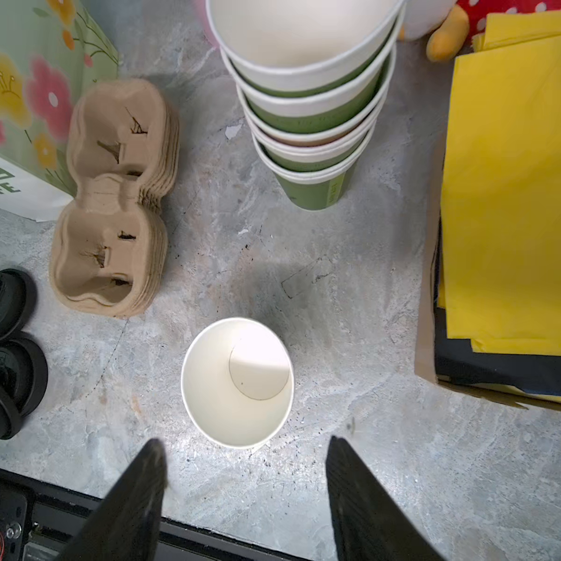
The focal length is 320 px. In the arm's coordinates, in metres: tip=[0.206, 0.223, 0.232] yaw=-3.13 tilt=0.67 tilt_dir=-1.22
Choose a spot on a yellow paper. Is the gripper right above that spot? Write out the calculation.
Yellow paper: pixel (560, 195)
Going straight down, the gripper lands at: (291, 382)
Gap right in the image ≈ 0.196 m
Gap up in the image ≈ 0.127 m
Image right, in the arm's axes = (cos(yaw), sin(yaw)) = (cos(-3.13), sin(-3.13)) = (-1.000, -0.012)
Image up, in the arm's axes = (-sin(yaw), cos(yaw)) = (0.012, -1.000)
Move = gap right × image right + gap up × image up = 0.196 × (-1.000, -0.012) + 0.127 × (0.012, -1.000) = (-0.194, -0.129) m
New position = tip + move = (0.206, 0.223) + (-0.194, -0.129) = (0.012, 0.094) m
Length of the move = √((-0.194)² + (-0.129)²) = 0.233 m
Lined up (within 0.02 m)? 0.233 ≥ 0.02, so no
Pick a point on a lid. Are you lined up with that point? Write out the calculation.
Lid: pixel (3, 298)
Going straight down, the gripper lands at: (291, 382)
Gap right in the image ≈ -0.349 m
Gap up in the image ≈ 0.071 m
Image right, in the arm's axes = (cos(yaw), sin(yaw)) = (cos(-3.13), sin(-3.13)) = (-1.000, -0.012)
Image up, in the arm's axes = (-sin(yaw), cos(yaw)) = (0.012, -1.000)
Move = gap right × image right + gap up × image up = -0.349 × (-1.000, -0.012) + 0.071 × (0.012, -1.000) = (0.350, -0.067) m
New position = tip + move = (0.206, 0.223) + (0.350, -0.067) = (0.556, 0.156) m
Length of the move = √(0.350² + (-0.067)²) = 0.356 m
Lined up (within 0.02 m)? 0.356 ≥ 0.02, so no
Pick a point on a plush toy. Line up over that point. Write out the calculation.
Plush toy: pixel (454, 32)
Going straight down, the gripper lands at: (291, 382)
Gap right in the image ≈ 0.143 m
Gap up in the image ≈ 0.273 m
Image right, in the arm's axes = (cos(yaw), sin(yaw)) = (cos(-3.13), sin(-3.13)) = (-1.000, -0.012)
Image up, in the arm's axes = (-sin(yaw), cos(yaw)) = (0.012, -1.000)
Move = gap right × image right + gap up × image up = 0.143 × (-1.000, -0.012) + 0.273 × (0.012, -1.000) = (-0.140, -0.275) m
New position = tip + move = (0.206, 0.223) + (-0.140, -0.275) = (0.066, -0.052) m
Length of the move = √((-0.140)² + (-0.275)²) = 0.309 m
Lined up to begin with (within 0.02 m)? 0.309 ≥ 0.02, so no
